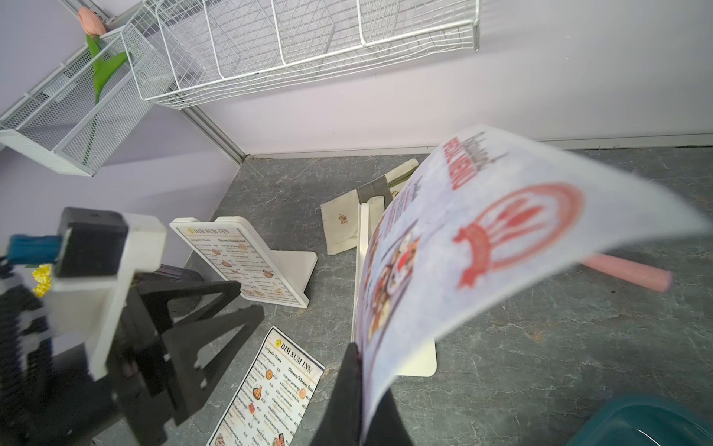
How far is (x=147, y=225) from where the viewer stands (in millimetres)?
152

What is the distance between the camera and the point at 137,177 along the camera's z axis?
2.019 ft

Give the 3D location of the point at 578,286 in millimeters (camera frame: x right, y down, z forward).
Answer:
(303, 90, 344)

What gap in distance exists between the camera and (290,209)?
0.621m

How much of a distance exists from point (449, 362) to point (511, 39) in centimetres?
43.9

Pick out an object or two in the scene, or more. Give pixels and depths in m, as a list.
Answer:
- red heading (461,165): 0.091 m

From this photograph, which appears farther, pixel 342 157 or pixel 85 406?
pixel 342 157

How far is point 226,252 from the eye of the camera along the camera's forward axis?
409mm

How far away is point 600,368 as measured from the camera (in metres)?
0.299

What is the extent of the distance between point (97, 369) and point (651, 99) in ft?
2.175

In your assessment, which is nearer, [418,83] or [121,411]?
[121,411]

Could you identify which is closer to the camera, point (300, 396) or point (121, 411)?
point (121, 411)

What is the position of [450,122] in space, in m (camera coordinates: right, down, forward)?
(0.180, -0.173, 0.489)

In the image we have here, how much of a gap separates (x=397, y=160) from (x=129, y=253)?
501 millimetres

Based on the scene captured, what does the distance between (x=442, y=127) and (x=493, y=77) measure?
4.70 inches

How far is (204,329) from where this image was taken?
7.23 inches

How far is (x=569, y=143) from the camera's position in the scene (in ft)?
1.455

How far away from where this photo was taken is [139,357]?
163mm
